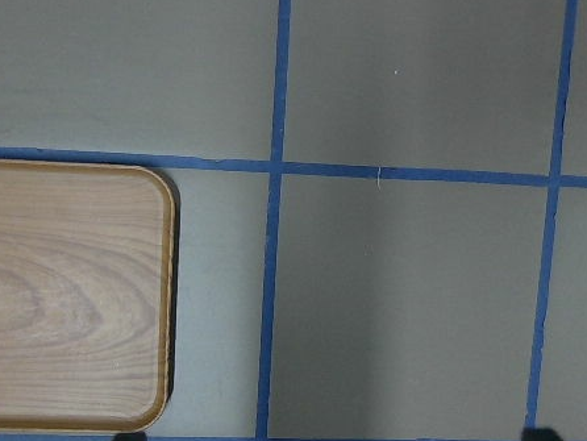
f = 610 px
Give a pixel on the tray, and its distance along the optical axis in mm. -> (3, 288), 497 mm
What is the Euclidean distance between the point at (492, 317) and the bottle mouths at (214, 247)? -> The camera can't see the bottle mouths from here.
